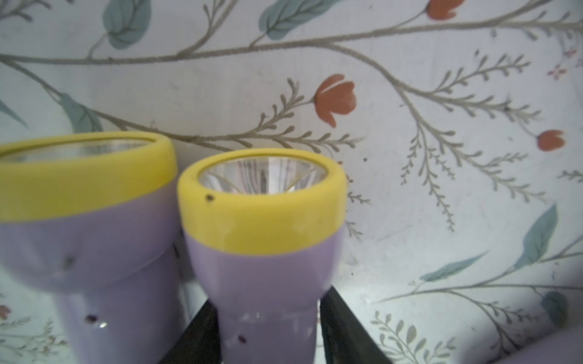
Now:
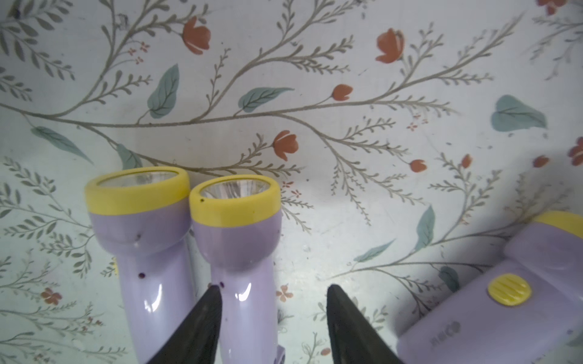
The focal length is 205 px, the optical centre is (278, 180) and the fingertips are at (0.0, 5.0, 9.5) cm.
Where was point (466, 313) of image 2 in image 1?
out of view
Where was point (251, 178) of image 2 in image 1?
[287, 155]
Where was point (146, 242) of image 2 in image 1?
[87, 269]
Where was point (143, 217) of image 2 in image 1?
[79, 225]
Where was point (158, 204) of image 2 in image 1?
[112, 197]
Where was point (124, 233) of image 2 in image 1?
[42, 256]
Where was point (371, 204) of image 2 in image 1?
[460, 200]
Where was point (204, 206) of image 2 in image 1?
[211, 210]
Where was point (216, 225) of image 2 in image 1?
[230, 250]
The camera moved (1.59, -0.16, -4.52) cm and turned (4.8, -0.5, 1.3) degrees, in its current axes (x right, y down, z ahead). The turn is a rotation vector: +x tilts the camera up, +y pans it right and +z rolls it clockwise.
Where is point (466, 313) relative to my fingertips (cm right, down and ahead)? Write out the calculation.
Same point in image 1: out of view, so can't triangulate
Depth: about 11.4 cm
Right of the camera: about 10.6 cm
Down from the camera: about 7.0 cm
From the fingertips = (right, down, depth) - fingertips = (10.6, 7.0, 11.4) - (0.0, 5.0, 9.5) = (10.6, 2.0, 1.9) cm
Would the fingertips close on that exact spot? no
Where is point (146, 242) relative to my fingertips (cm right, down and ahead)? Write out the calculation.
Same point in image 1: (87, 269)
Lens distortion: small
Corrected for the turn = (87, 269) rotated by (-4.8, 0.5, -1.3) degrees = (85, 294)
Parallax in x = 85 - 146 = -61 px
Pixels from centre = 85 - 278 = -193 px
Depth = (focal length * move right - pixels from centre * move ahead) / parallax = (205 * 1.59 - (-193) * (-4.52)) / (-61) = (325.95 - 872.36) / (-61) = -546.41 / (-61) = 9.0 cm
Right of the camera = (x - centre x) * depth / focal length = (146 - 278) * 9.0 / 205 = -5.8 cm
Down from the camera = (y - centre y) * depth / focal length = (242 - 180) * 9.0 / 205 = 2.7 cm
From the fingertips = (right, down, depth) - fingertips = (-5.8, 2.7, 9.0) - (0.0, 5.0, 9.5) = (-5.8, -2.3, -0.5) cm
Would the fingertips close on that exact spot? no
